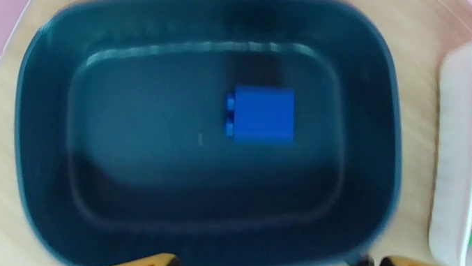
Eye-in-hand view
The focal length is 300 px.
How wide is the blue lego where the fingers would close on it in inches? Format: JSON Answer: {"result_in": 1.6}
